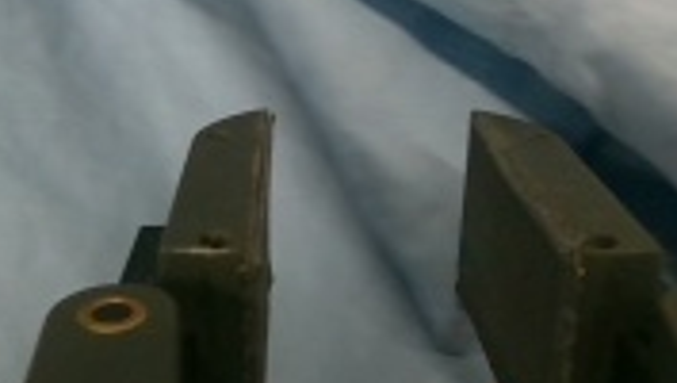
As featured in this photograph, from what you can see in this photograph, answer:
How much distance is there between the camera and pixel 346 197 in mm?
128

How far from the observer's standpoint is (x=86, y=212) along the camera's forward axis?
4.83 inches

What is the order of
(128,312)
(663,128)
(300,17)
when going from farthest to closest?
(300,17) > (663,128) > (128,312)

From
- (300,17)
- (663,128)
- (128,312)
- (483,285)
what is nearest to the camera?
(128,312)

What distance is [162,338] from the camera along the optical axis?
0.219ft

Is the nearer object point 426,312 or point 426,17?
point 426,312

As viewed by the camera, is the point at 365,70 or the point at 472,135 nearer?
the point at 472,135

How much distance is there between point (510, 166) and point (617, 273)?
19 millimetres

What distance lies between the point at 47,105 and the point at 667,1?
0.093 metres

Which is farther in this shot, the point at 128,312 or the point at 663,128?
the point at 663,128

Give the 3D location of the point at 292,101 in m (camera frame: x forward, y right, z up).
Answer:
(0.134, -0.008, 0.015)

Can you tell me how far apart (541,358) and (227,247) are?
1.21 inches

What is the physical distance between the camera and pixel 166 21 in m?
0.140

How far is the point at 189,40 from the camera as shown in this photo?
13.8 centimetres

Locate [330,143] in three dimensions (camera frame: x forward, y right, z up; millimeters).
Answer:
(129, -1, 8)

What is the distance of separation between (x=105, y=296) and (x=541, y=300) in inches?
1.55

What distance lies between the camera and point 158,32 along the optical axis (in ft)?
0.454

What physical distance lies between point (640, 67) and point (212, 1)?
0.070m

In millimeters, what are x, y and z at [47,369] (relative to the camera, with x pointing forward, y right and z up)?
(63, -22, -13)

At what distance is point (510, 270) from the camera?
0.283ft

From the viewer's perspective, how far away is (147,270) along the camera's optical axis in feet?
0.271

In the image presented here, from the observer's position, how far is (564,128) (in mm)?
135
